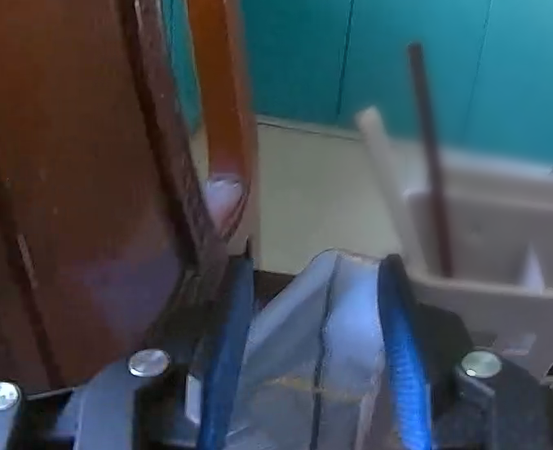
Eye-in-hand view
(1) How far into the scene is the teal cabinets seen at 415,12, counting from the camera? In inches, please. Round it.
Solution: 55
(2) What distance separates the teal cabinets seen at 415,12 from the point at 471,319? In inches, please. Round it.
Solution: 57
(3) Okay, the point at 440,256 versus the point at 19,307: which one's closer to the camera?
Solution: point at 19,307
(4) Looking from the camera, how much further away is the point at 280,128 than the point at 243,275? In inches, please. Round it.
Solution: 63
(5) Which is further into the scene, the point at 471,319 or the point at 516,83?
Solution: point at 516,83
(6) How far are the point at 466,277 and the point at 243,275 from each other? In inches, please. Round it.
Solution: 7
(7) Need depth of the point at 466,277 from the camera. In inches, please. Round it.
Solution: 10
